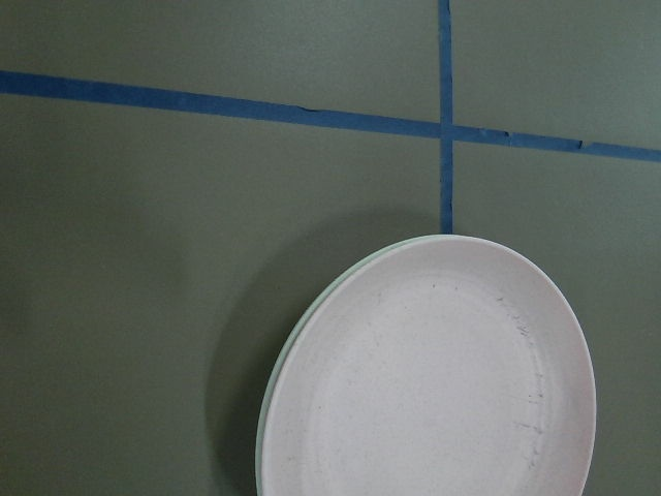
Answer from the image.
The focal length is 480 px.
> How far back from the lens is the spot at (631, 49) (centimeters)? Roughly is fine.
39 cm
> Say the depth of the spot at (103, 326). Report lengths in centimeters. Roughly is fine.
24 cm
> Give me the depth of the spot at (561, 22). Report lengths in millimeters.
353 mm
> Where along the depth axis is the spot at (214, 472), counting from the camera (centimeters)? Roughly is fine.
25 cm
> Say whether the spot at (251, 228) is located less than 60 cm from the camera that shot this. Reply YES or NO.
YES
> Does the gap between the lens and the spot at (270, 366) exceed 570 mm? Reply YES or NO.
NO
